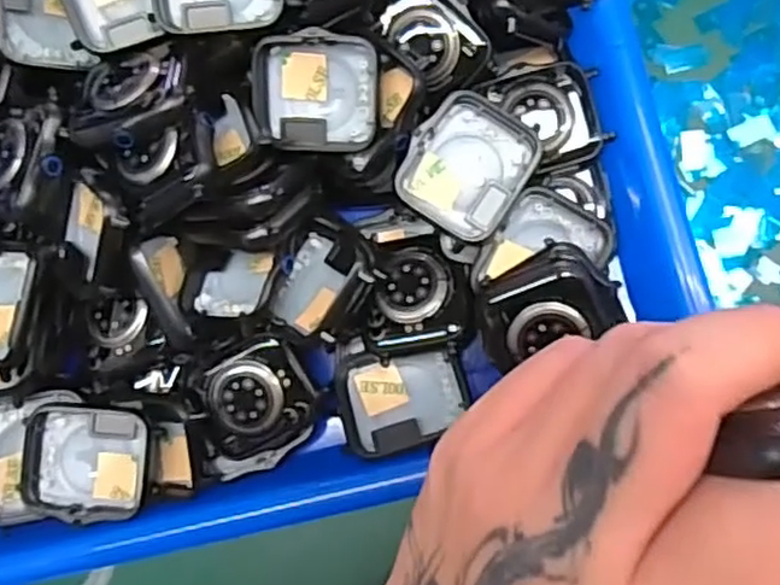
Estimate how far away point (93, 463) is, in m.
0.259
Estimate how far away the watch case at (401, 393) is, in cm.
26.2
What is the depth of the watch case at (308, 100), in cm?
25.3
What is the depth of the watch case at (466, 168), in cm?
25.3
